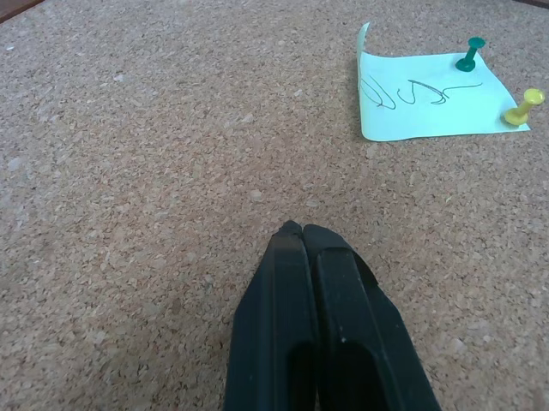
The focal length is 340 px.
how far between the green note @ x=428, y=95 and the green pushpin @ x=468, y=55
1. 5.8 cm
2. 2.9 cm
2.

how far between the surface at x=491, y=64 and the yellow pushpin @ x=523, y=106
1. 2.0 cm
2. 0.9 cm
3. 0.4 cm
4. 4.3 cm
4.

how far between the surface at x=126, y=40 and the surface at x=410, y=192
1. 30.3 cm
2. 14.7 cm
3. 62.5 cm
2.

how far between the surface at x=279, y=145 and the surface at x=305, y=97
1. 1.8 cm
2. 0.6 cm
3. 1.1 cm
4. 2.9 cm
4.

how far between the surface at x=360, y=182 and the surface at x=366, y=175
0.4 cm

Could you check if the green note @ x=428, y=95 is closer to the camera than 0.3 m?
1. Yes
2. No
1.

